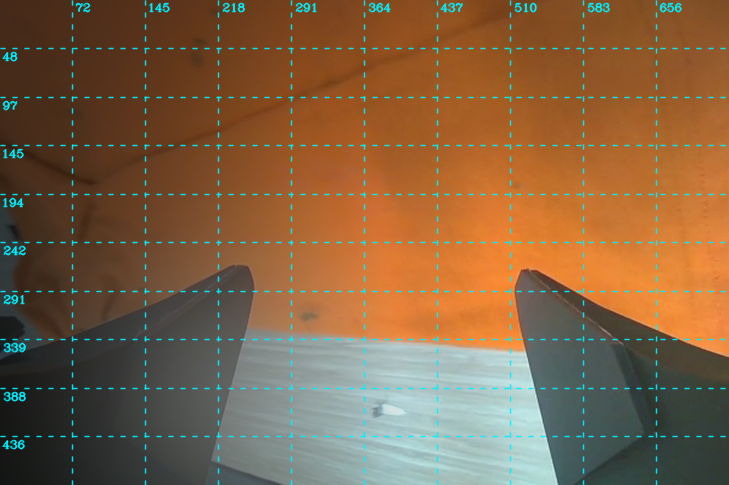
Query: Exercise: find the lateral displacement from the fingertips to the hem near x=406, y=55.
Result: right 0.9 cm
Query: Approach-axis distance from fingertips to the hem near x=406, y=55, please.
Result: roughly 8.4 cm
